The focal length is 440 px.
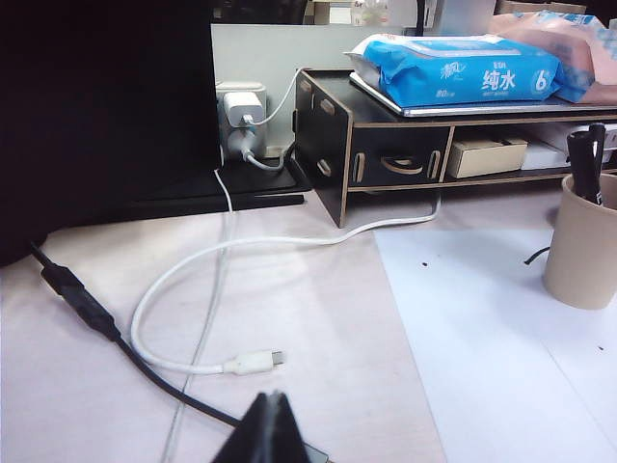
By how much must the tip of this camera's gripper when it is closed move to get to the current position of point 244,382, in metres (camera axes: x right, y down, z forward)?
(-0.037, 0.058, 0.187)

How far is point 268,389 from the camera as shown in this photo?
0.278 metres

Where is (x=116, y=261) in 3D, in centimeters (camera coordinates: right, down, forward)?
(-17.7, 2.6, 38.9)

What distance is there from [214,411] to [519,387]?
0.639 ft

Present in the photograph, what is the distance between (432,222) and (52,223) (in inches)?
14.02

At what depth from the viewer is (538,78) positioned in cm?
44.1

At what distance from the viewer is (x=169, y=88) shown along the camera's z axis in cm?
37.0

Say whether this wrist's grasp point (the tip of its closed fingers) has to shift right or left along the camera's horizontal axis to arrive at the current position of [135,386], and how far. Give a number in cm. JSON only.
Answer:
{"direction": "left", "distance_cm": 10.4}

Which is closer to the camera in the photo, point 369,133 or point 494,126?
point 369,133

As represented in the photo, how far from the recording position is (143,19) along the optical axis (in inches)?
12.95

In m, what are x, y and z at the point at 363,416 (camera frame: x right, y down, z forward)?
(0.028, 0.110, 0.264)

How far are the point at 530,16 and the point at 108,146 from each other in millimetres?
511

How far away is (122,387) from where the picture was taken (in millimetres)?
275

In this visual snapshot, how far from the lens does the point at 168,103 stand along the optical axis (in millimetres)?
375

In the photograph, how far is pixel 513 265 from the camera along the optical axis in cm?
40.9

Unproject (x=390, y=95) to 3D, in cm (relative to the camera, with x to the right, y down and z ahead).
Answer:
(7.1, -13.1, 42.0)

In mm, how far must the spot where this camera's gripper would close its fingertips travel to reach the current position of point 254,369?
200

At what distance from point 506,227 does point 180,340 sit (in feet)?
1.149

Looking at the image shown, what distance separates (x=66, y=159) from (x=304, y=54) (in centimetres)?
35.5

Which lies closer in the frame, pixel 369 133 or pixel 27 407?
pixel 27 407

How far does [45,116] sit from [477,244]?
38.4cm

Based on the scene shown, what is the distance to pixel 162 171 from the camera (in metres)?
0.399

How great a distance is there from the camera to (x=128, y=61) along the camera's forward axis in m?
0.332

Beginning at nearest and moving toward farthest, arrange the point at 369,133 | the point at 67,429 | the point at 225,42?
the point at 67,429 → the point at 369,133 → the point at 225,42

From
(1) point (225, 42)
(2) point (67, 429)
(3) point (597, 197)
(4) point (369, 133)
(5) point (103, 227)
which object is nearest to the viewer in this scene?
(2) point (67, 429)

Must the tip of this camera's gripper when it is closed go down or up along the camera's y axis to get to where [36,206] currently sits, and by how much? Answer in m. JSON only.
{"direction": "up", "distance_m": 0.057}
